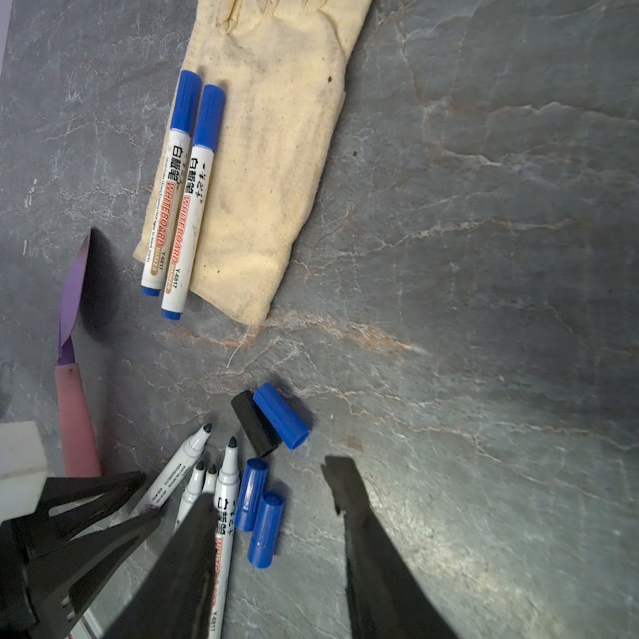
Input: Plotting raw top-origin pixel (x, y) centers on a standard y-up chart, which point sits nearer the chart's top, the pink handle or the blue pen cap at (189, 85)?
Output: the pink handle
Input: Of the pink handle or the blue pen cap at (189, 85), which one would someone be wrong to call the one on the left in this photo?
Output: the blue pen cap
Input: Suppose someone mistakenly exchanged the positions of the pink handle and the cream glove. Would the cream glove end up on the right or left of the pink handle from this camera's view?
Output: left
